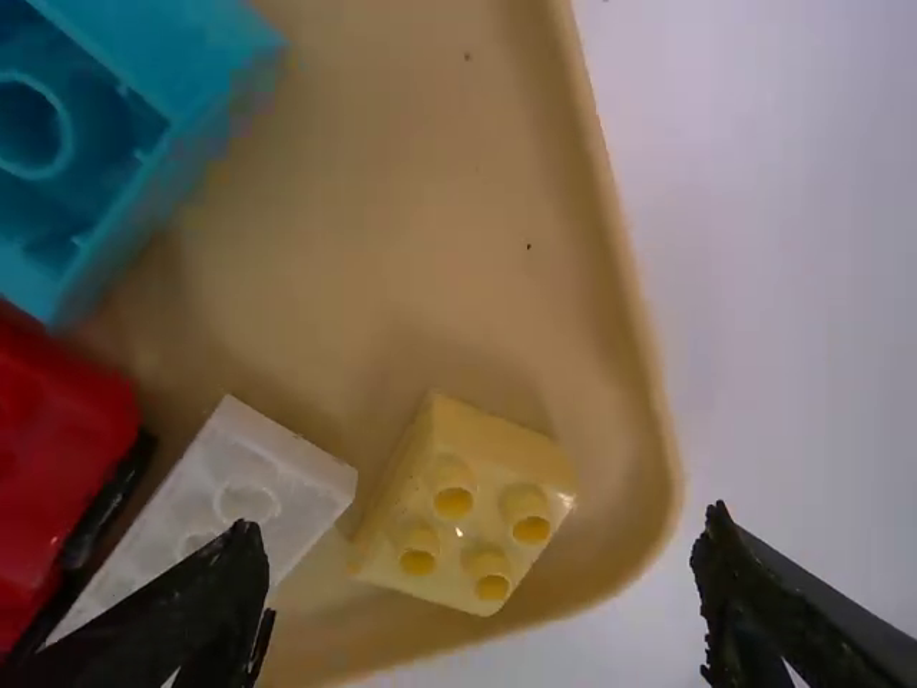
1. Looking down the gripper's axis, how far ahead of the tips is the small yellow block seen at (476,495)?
Around 15 millimetres
